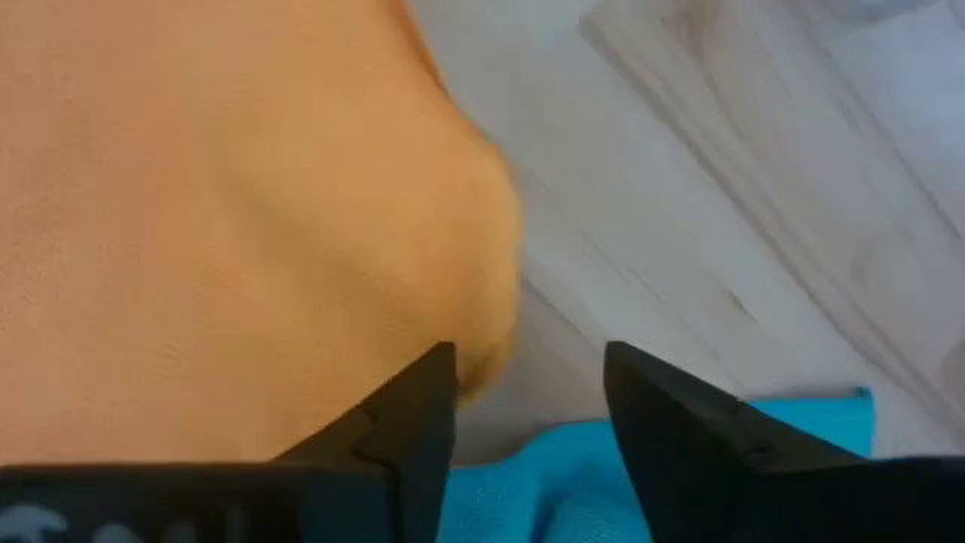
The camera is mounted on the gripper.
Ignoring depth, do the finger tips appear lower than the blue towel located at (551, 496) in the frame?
no
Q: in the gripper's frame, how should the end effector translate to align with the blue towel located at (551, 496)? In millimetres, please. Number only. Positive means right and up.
13, -75
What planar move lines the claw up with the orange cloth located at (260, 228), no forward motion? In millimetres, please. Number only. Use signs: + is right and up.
-81, 15
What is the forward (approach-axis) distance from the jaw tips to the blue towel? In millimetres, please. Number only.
34
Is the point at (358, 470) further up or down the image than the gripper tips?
down
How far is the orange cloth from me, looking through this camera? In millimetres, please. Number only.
153
